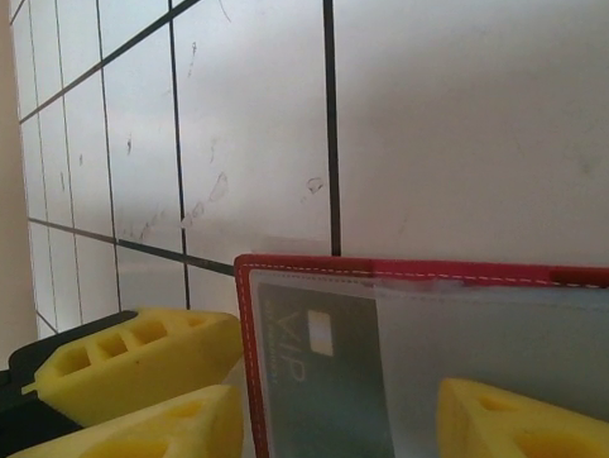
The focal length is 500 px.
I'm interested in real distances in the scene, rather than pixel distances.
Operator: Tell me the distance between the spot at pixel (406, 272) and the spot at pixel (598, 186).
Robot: 1.7 in
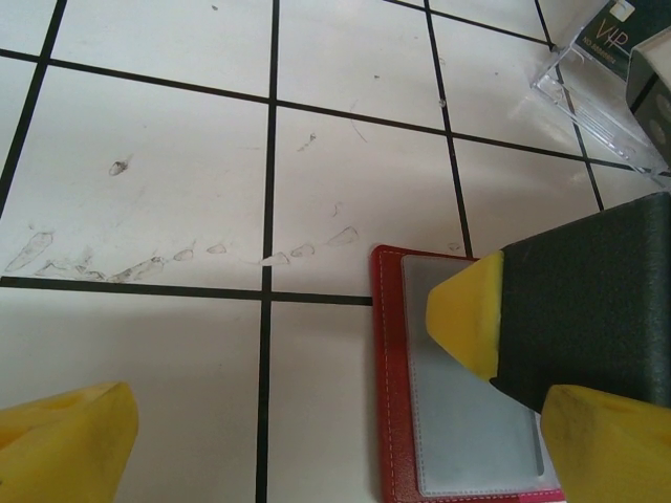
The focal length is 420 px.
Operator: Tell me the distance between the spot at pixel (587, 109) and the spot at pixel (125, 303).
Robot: 12.0 in
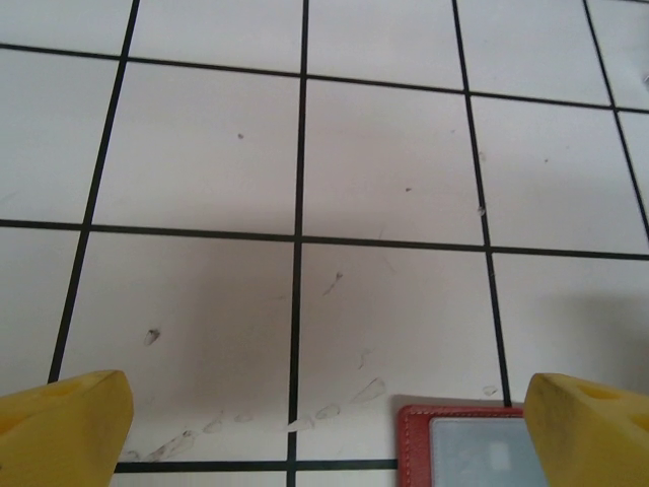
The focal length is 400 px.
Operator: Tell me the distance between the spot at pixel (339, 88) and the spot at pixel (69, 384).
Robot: 7.9 in
